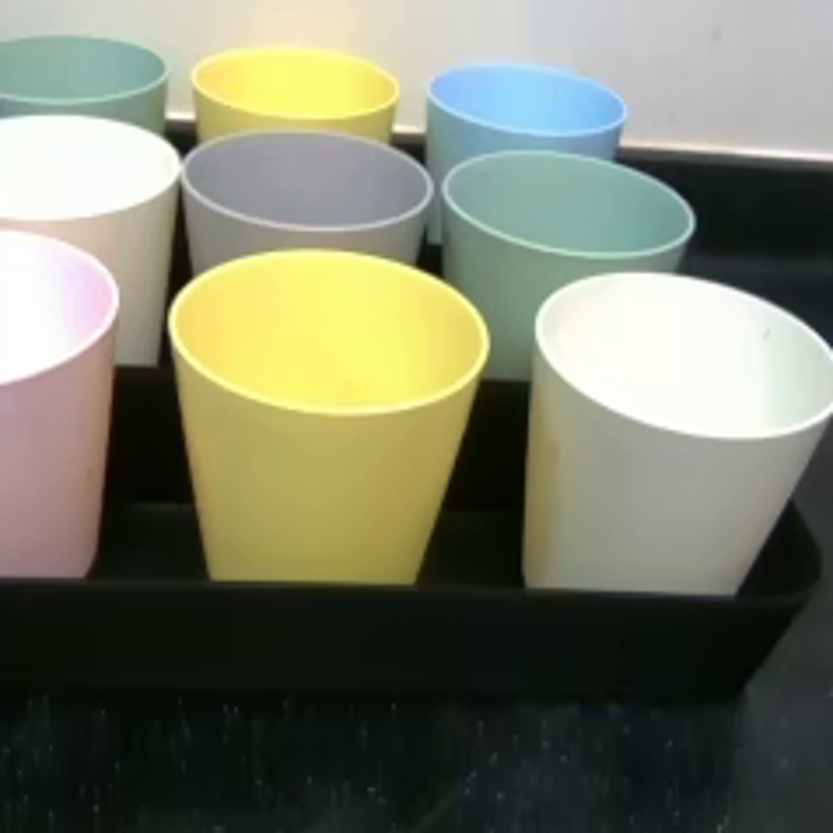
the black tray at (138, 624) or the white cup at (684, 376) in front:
The black tray
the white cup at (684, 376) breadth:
64 millimetres
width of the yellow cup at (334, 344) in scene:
64 millimetres
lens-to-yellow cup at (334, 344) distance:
300 millimetres
